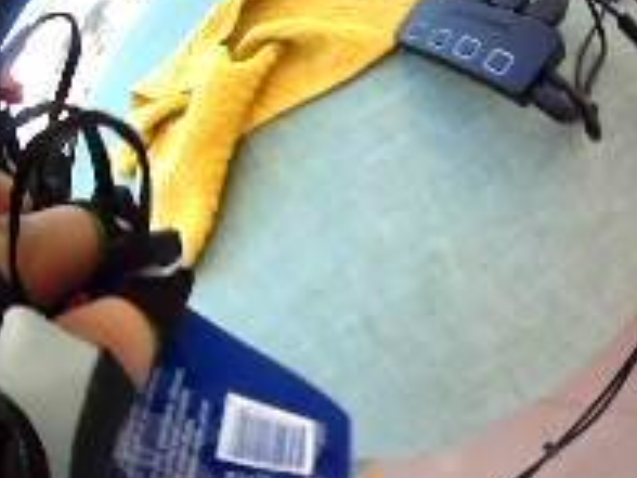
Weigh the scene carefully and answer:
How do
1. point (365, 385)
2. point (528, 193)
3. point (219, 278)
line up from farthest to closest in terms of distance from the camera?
1. point (219, 278)
2. point (365, 385)
3. point (528, 193)

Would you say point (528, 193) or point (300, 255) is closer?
point (528, 193)

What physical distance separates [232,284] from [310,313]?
0.061 metres

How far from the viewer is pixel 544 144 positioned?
0.107 metres

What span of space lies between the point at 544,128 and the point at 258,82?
0.596ft

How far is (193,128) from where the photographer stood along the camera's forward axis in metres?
0.153

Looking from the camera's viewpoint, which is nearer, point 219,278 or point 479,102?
point 479,102

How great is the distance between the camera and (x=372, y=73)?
147mm

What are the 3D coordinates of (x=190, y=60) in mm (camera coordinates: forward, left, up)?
(185, 121, 153)

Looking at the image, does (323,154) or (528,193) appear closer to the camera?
(528,193)

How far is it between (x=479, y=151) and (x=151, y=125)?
0.266 m

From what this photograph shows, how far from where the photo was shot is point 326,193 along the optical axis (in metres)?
0.155

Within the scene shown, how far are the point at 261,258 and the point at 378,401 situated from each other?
117mm

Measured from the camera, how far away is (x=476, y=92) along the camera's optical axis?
4.84 inches

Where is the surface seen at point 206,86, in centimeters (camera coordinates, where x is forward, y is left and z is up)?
(15.0, 7.8, 9.9)

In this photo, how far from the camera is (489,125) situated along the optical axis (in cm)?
12.0

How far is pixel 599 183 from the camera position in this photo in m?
0.092

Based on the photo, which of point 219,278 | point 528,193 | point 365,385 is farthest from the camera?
point 219,278

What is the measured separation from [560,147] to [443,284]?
0.109 metres

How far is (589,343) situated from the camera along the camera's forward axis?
0.092m

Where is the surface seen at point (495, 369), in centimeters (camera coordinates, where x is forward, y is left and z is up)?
(11.7, -9.8, -7.6)

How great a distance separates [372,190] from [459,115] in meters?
0.069

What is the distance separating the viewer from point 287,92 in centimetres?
16.2
